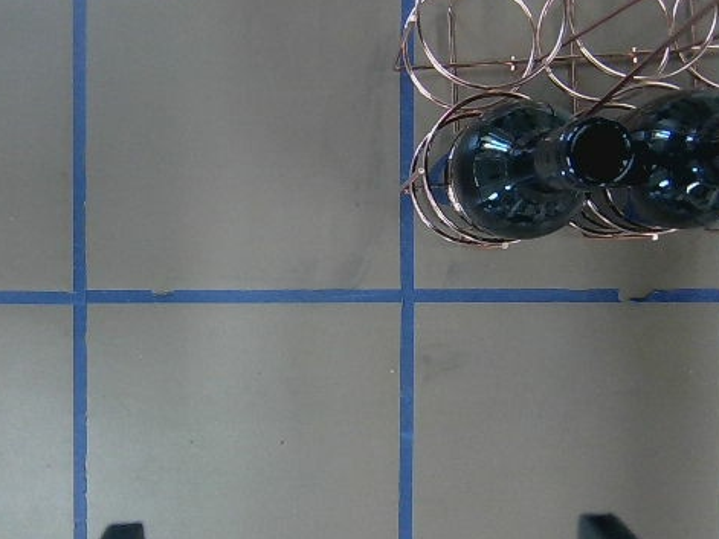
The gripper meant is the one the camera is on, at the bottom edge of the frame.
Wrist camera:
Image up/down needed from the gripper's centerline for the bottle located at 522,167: up
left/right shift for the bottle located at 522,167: right 8.8 cm
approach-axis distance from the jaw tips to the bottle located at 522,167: 17.5 cm
